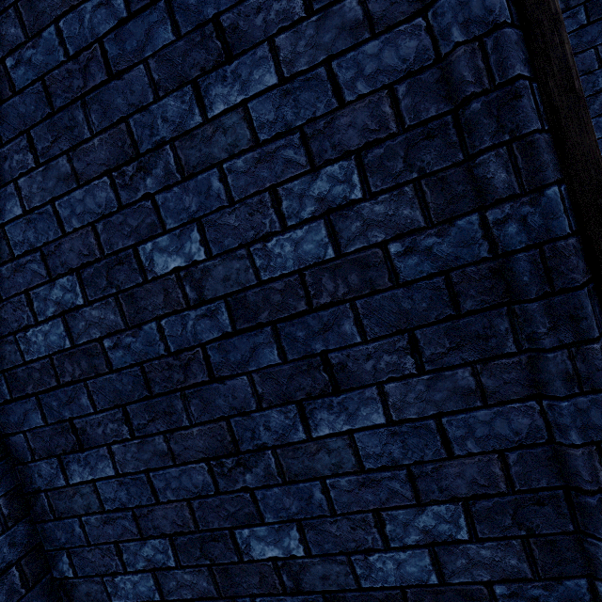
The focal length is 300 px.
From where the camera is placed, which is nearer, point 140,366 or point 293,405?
point 293,405

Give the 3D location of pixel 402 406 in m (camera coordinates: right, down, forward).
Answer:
(0.43, 0.45, 1.27)

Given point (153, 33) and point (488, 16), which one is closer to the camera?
point (488, 16)

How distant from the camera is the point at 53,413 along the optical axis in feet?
5.62

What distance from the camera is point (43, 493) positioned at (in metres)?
1.80

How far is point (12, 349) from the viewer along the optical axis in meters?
1.73

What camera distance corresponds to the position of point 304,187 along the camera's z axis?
127 centimetres

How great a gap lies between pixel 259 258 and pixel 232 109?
64cm

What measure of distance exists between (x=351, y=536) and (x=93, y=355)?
1.57 m

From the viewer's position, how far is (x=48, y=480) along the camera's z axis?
1.78 m

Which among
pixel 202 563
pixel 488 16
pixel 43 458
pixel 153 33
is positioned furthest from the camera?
pixel 43 458

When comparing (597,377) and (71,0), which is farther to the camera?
(71,0)

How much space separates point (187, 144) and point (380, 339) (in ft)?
3.99

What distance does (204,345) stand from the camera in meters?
1.45

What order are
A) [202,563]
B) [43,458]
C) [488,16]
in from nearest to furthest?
[488,16]
[202,563]
[43,458]

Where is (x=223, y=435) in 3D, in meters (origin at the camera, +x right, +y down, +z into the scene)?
(-0.38, 0.66, 1.48)

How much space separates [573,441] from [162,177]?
2.00m

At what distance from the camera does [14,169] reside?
1587mm

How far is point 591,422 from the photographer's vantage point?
109cm

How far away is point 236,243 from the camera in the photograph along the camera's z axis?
1358 mm

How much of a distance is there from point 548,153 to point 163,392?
1.91m

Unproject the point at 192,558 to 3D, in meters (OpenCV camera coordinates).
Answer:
(-0.58, 1.37, 1.60)

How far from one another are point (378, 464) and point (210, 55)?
192cm
